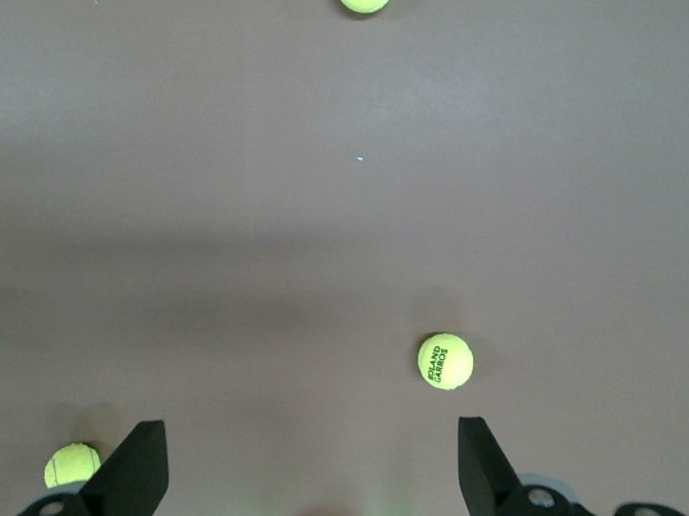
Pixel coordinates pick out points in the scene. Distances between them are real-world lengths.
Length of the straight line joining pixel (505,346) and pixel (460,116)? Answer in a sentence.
Taking depth into account, pixel (505,346) and pixel (460,116) are 12.0 in apart.
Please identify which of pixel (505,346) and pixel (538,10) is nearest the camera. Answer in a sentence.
The nearer to the camera, of pixel (505,346) and pixel (538,10), is pixel (538,10).
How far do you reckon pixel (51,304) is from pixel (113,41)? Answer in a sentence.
Taking depth into account, pixel (51,304) and pixel (113,41) are 13.8 in apart.
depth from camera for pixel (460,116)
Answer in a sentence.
Pixel (460,116) sits 23.5 in from the camera.
